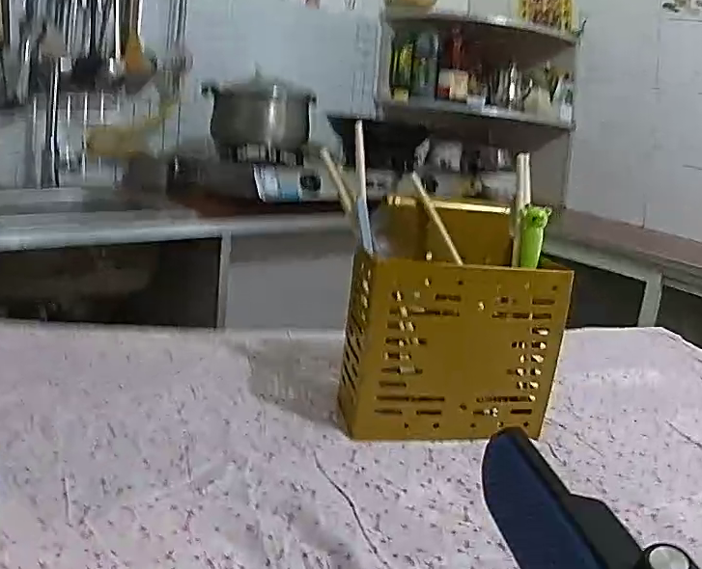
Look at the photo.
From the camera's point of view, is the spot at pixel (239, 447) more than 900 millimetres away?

no

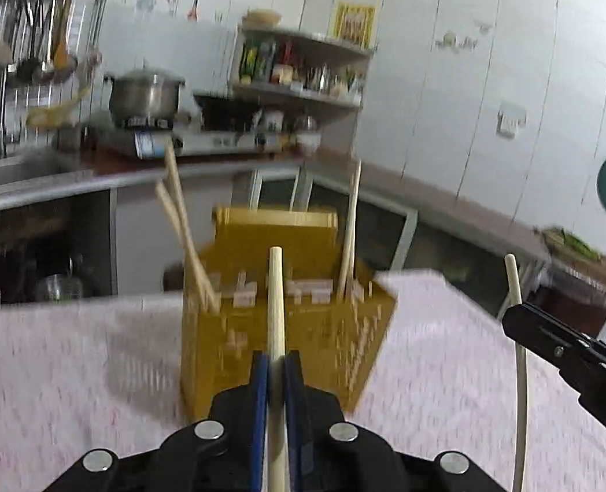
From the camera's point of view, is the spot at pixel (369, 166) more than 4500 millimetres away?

no

